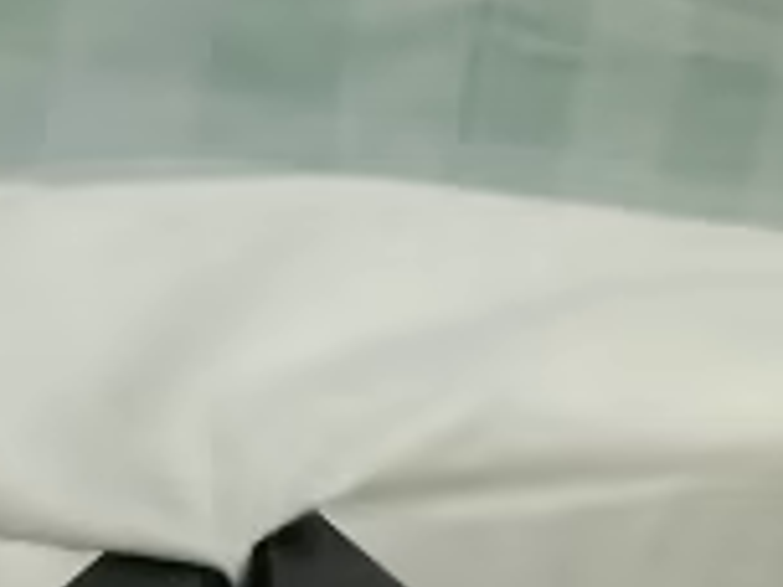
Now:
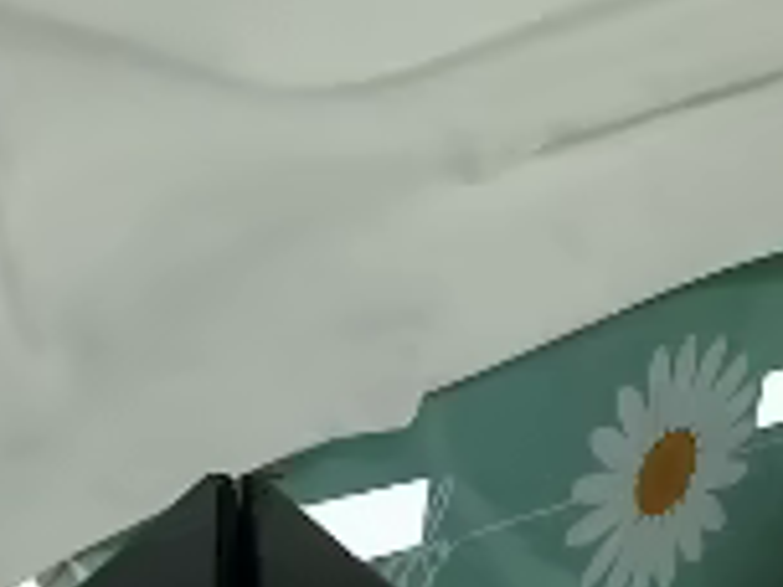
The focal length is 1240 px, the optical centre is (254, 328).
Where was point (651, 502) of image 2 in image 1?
out of view
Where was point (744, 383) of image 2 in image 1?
out of view
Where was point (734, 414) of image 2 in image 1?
out of view
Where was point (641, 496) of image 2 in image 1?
out of view
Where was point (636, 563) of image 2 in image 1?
out of view
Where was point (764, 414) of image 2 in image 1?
out of view
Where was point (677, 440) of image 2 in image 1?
out of view
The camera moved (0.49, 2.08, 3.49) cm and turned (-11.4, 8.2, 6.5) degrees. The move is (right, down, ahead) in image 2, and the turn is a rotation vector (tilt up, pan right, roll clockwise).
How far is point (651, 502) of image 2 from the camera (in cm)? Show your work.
Same point in image 1: out of view, so can't triangulate
Depth ≈ 50.0 cm
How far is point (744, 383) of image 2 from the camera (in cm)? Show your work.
Same point in image 1: out of view, so can't triangulate
Depth ≈ 51.4 cm
